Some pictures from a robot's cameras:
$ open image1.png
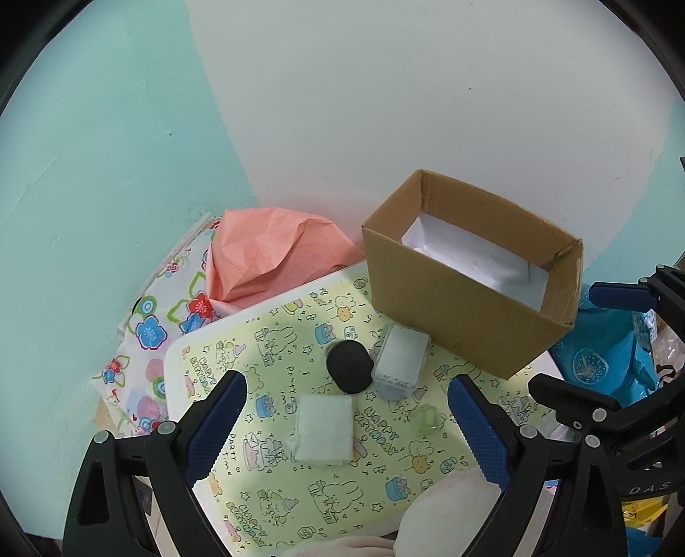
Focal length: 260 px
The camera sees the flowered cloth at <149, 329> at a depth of 39.8cm.
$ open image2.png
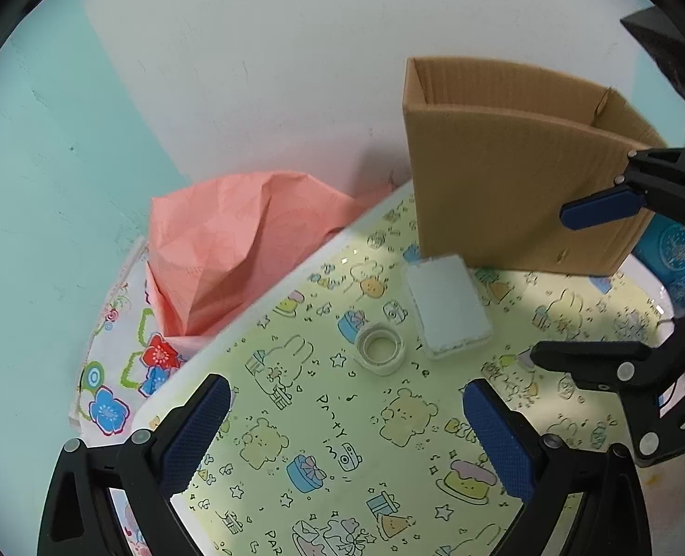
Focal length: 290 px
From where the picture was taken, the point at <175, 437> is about 6.5cm away.
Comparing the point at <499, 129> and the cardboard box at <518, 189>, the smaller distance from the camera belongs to the point at <499, 129>.
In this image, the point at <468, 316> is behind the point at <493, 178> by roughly 4.8cm.
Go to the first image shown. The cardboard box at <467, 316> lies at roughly 24.6cm from the camera.
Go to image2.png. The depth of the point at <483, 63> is 19.1cm.
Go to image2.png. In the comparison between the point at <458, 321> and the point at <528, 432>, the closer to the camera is the point at <528, 432>.
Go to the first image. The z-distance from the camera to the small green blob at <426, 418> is 28.1cm.
